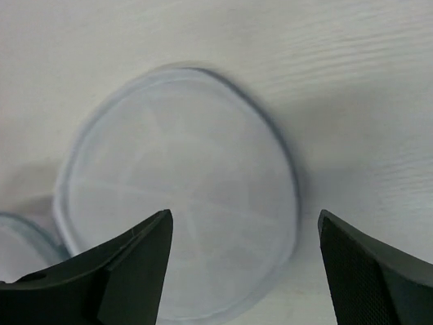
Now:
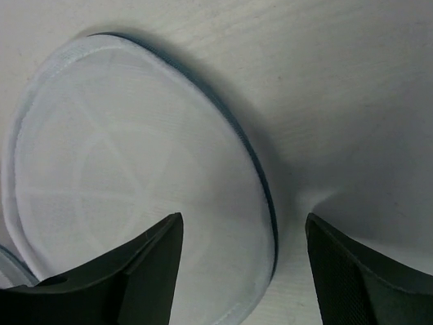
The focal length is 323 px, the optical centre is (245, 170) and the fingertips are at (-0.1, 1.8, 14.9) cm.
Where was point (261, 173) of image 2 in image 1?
[296, 183]
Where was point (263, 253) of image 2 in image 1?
[283, 251]
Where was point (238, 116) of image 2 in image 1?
[286, 138]
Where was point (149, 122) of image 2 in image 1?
[207, 135]
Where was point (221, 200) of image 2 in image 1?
[254, 203]
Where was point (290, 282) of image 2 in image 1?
[297, 278]
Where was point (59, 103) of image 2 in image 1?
[133, 112]
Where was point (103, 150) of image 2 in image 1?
[157, 155]
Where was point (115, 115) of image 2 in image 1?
[177, 128]
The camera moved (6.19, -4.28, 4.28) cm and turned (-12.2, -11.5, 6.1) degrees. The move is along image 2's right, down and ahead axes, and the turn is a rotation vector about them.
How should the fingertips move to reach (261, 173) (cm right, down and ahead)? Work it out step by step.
Match in image 1: (296, 183)
Lens distortion: small
Corrected for the turn = (296, 183) rotated by (12.2, 11.5, -6.1) degrees = (365, 103)
Shift in x = 365 - 261 = 104 px
Pixels from centre = 365 - 245 = 120 px
Depth = (focal length · move right - pixels from centre · move ahead) / shift = (323 · 6.19 - 120 · 4.28) / 104 = (1999.37 - 513.6) / 104 = 1485.77 / 104 = 14.3 cm
Right of the camera = (x - centre x) · depth / focal length = (261 - 245) · 14.3 / 323 = 0.7 cm
Down from the camera = (y - centre y) · depth / focal length = (173 - 170) · 14.3 / 323 = 0.1 cm
Offset = (right, down, depth) - fingertips = (0.7, 0.1, 14.3) - (-0.1, 1.8, 14.9) = (0.8, -1.7, -0.6) cm
Between the fingers? maybe
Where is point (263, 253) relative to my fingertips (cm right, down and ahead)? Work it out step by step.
Match in image 1: (283, 251)
Lens distortion: small
Corrected for the turn = (283, 251) rotated by (12.2, 11.5, -6.1) degrees = (354, 175)
Shift in x = 354 - 263 = 91 px
Pixels from centre = 354 - 245 = 109 px
Depth = (focal length · move right - pixels from centre · move ahead) / shift = (323 · 6.19 - 109 · 4.28) / 91 = (1999.37 - 466.52) / 91 = 1532.85 / 91 = 16.8 cm
Right of the camera = (x - centre x) · depth / focal length = (263 - 245) · 16.8 / 323 = 0.9 cm
Down from the camera = (y - centre y) · depth / focal length = (253 - 170) · 16.8 / 323 = 4.3 cm
Offset = (right, down, depth) - fingertips = (0.9, 4.3, 16.8) - (-0.1, 1.8, 14.9) = (1.0, 2.5, 1.9) cm
Between the fingers? no
